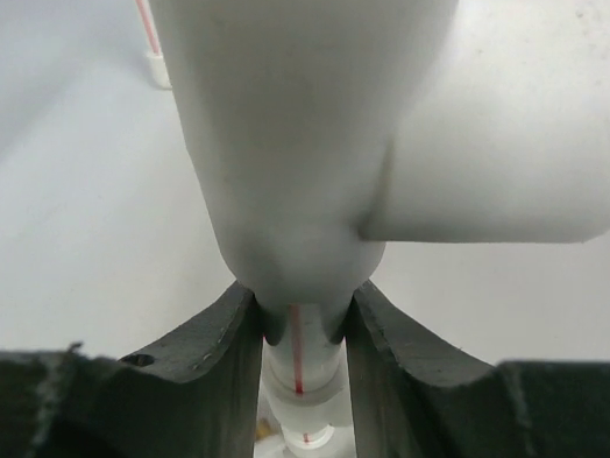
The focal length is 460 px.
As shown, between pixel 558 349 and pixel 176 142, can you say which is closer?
pixel 558 349

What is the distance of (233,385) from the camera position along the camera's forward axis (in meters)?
0.095

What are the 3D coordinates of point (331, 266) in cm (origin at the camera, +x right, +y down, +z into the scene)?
(0.5, 0.7, 9.2)

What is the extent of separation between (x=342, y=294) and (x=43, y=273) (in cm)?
36.1

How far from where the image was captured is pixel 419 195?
0.072 metres

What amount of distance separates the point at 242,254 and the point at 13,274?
37.5cm

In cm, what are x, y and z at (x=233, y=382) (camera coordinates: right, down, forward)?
(-1.5, 3.2, 9.5)

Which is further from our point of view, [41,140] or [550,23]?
[41,140]

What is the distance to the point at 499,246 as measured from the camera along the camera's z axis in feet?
1.286

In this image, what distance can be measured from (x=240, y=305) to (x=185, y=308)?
0.271 m

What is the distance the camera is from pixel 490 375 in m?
0.039

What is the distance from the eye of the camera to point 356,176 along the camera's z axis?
7.1 centimetres

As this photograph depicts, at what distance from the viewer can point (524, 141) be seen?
2.61 inches

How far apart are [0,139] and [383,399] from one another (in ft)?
1.737

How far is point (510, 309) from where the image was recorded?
0.360 meters

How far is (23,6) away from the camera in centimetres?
62.1

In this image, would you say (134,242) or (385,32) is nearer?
(385,32)

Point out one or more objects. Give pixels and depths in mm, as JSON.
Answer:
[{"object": "tee socket", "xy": [512, 107], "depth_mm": 65}, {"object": "pipe", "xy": [300, 356], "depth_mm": 131}]
